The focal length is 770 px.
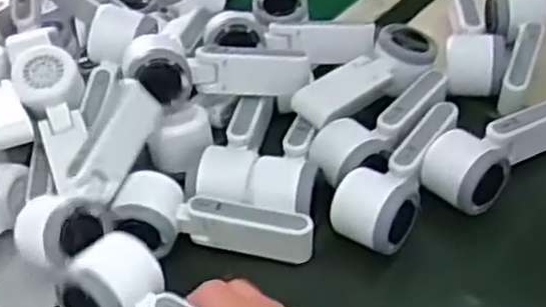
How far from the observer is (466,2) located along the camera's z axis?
79.7 centimetres

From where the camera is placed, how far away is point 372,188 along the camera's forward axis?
0.617 m

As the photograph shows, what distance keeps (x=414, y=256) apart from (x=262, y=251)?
4.93 inches

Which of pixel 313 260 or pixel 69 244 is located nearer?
pixel 69 244

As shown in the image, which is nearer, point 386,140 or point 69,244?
point 69,244

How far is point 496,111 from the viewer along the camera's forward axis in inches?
28.74

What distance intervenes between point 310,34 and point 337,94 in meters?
0.099

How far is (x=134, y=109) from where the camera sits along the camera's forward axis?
0.638 meters

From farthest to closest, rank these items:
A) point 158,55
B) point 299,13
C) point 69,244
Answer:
1. point 299,13
2. point 158,55
3. point 69,244

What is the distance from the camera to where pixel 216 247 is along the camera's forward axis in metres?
0.635

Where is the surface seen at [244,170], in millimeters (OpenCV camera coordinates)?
(-23, 14, 643)

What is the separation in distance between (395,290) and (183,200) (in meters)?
0.189

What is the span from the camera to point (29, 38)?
76.2cm

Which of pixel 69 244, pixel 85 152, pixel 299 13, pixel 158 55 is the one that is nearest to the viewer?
pixel 69 244

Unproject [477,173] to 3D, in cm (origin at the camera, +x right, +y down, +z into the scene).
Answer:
(16.3, 1.6, 61.8)

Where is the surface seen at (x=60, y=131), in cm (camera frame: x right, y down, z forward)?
(-18.6, -1.9, 68.0)

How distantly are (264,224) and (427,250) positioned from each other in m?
0.137

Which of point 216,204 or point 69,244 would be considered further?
point 216,204

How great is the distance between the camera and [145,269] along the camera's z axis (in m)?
0.523

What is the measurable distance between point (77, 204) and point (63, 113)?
0.130 metres

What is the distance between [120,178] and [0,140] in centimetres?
11.8

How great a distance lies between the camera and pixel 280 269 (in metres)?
0.655

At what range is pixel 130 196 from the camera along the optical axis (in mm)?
635
